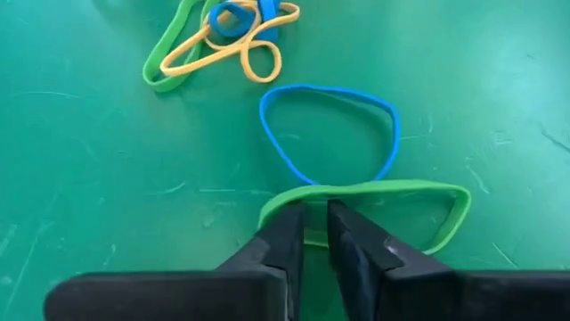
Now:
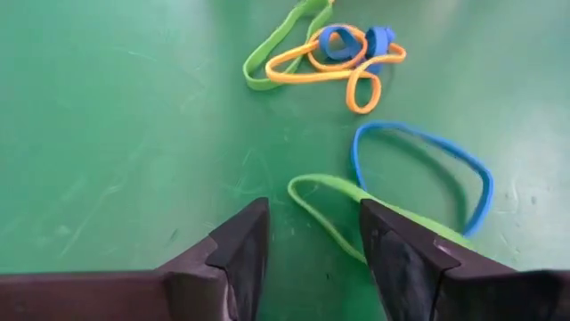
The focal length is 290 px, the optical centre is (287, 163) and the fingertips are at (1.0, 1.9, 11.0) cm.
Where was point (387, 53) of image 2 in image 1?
[277, 15]
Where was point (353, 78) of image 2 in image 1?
[243, 51]
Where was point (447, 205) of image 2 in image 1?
[372, 144]
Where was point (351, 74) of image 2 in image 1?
[241, 47]
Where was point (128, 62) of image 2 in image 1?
[33, 104]
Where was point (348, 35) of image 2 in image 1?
[238, 8]
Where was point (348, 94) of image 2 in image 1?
[245, 68]
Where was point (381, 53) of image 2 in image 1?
[272, 17]
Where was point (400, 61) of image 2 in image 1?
[294, 19]
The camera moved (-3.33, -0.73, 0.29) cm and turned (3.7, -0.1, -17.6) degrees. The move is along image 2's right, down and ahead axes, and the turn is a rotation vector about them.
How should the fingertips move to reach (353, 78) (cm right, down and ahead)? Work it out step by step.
In image 1: (243, 51)
Lens distortion: small
With the camera's turn undone = (243, 51) rotated by (-3.7, 0.1, 17.6) degrees = (277, 64)
Parallax in x = 277 - 353 = -76 px
Pixels from centre = 277 - 287 = -10 px
Depth = (focal length * move right - pixels from centre * move ahead) / parallax = (290 * (-3.33) - (-10) * 0.29) / (-76) = (-965.7 - (-2.9)) / (-76) = -962.8 / (-76) = 12.7 cm
Right of the camera = (x - centre x) * depth / focal length = (353 - 287) * 12.7 / 290 = 2.9 cm
Down from the camera = (y - centre y) * depth / focal length = (78 - 163) * 12.7 / 290 = -3.7 cm
Offset = (right, down, depth) - fingertips = (2.9, -3.7, 12.7) - (1.0, 1.9, 11.0) = (1.9, -5.6, 1.7) cm
Between the fingers? no
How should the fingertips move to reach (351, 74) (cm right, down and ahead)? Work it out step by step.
In image 1: (241, 47)
Lens distortion: small
With the camera's turn undone = (241, 47) rotated by (-3.7, 0.1, 17.6) degrees = (276, 60)
Parallax in x = 276 - 351 = -75 px
Pixels from centre = 276 - 287 = -11 px
Depth = (focal length * move right - pixels from centre * move ahead) / parallax = (290 * (-3.33) - (-11) * 0.29) / (-75) = (-965.7 - (-3.19)) / (-75) = -962.51 / (-75) = 12.8 cm
Right of the camera = (x - centre x) * depth / focal length = (351 - 287) * 12.8 / 290 = 2.8 cm
Down from the camera = (y - centre y) * depth / focal length = (74 - 163) * 12.8 / 290 = -3.9 cm
Offset = (right, down, depth) - fingertips = (2.8, -3.9, 12.8) - (1.0, 1.9, 11.0) = (1.8, -5.8, 1.8) cm
Between the fingers? no
